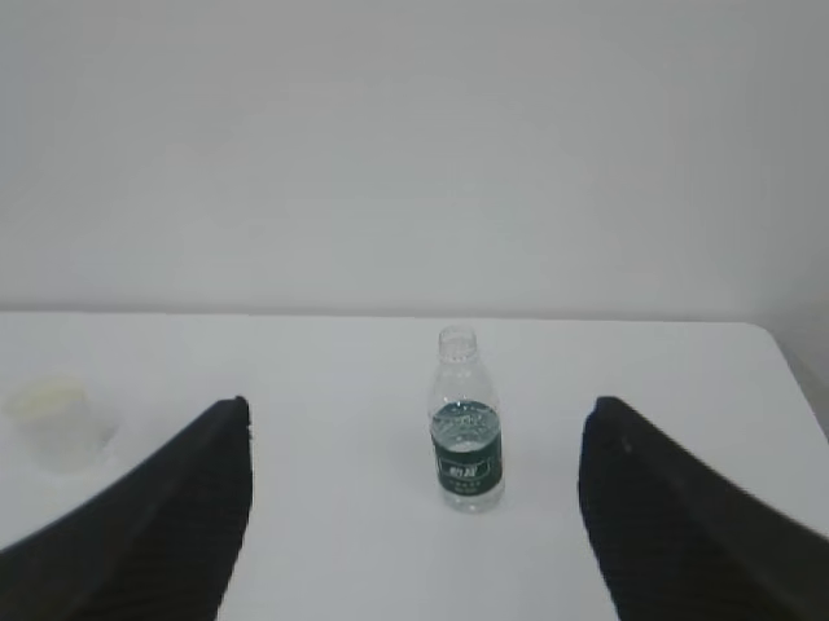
* **gap fingertips the bottle:** 0.39 m
